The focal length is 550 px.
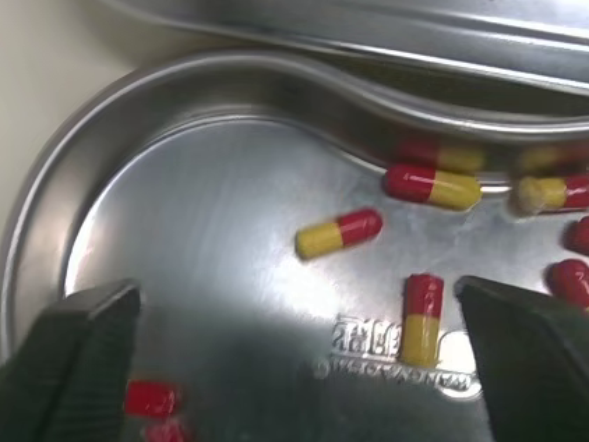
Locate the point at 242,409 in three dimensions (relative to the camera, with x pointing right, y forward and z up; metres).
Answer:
(-0.012, 0.125, -0.044)

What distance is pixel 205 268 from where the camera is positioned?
13.3cm

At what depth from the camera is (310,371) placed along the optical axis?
0.416ft

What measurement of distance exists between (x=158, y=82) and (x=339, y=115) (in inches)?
1.67

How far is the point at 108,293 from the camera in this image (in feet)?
0.302

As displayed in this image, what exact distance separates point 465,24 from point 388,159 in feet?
0.143

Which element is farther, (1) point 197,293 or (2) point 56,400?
(1) point 197,293

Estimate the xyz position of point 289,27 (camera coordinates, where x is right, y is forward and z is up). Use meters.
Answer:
(-0.001, 0.123, 0.043)

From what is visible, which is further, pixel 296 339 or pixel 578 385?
pixel 296 339

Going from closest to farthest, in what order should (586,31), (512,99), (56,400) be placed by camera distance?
(56,400)
(512,99)
(586,31)

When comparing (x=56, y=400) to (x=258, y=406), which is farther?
(x=258, y=406)

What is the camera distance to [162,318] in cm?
13.1

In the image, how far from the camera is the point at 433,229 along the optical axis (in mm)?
133

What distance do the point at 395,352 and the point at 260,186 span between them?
2.01 inches

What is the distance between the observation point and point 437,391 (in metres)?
0.124

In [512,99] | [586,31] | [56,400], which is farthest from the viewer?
[586,31]

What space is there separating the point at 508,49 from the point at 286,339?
0.080 metres

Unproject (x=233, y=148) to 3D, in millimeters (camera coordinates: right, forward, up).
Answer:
(-15, 137, 18)

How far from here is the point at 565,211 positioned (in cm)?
13.0

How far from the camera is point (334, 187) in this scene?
0.447 feet

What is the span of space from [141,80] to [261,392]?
0.252 feet

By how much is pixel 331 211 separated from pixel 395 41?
4.1 centimetres

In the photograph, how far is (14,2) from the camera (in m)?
0.151
